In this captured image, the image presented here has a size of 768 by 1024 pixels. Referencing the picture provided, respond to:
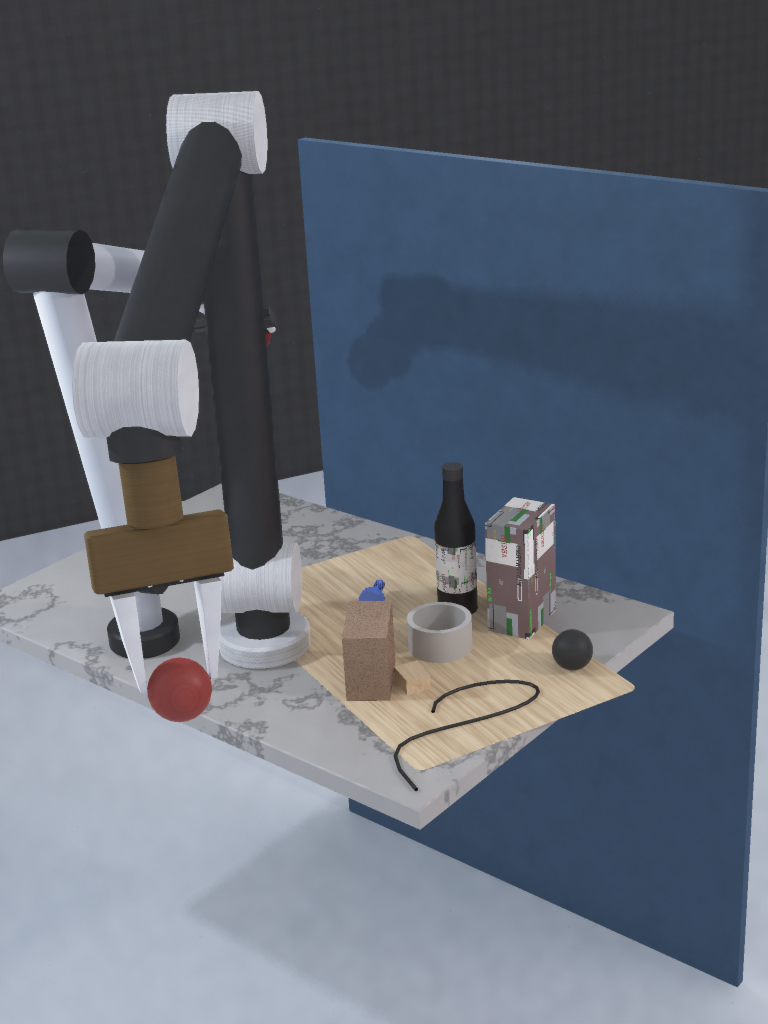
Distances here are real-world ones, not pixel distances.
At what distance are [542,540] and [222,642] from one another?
1.568 feet

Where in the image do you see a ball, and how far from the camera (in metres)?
(572,649), 2.080 metres

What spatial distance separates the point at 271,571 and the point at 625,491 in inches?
28.19

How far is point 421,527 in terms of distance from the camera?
289.3 centimetres

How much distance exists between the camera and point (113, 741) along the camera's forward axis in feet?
11.997

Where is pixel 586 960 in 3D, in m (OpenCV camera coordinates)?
(0.381, 0.843, 2.878)

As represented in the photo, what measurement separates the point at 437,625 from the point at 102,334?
2.664 metres

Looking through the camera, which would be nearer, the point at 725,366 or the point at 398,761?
the point at 398,761

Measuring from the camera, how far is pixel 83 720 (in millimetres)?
3750

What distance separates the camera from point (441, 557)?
2238 mm

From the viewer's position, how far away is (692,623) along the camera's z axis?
8.403 feet

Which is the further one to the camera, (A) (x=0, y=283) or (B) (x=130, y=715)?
(A) (x=0, y=283)

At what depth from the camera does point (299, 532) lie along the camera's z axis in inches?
101.16

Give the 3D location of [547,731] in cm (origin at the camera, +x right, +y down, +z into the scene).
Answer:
(30.7, 41.2, 287.1)

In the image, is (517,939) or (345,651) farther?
(517,939)

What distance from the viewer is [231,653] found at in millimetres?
2165

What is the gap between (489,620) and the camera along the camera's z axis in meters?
2.219

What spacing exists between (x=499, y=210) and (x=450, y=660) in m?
0.797
